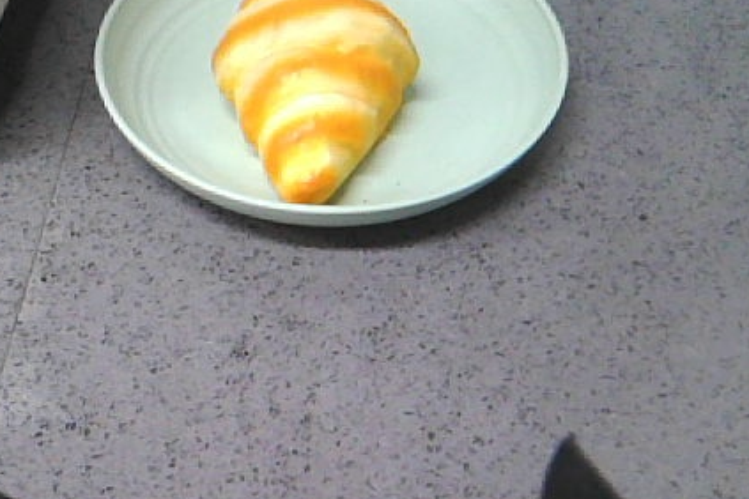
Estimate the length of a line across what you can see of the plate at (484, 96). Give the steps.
True size ~ 19.3 cm
Opposite edges: (96, 70), (567, 70)
Size in pixels = 567 - 96 = 471 px
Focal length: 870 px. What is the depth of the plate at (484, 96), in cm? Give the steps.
Depth = focal length * true size / size in pixels = 870 * 19.3 / 471 = 35.6 cm
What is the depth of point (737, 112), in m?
0.379
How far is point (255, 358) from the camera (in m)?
0.310
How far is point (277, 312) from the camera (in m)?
0.322
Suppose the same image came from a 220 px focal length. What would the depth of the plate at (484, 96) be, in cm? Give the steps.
Depth = focal length * true size / size in pixels = 220 * 19.3 / 471 = 9.0 cm
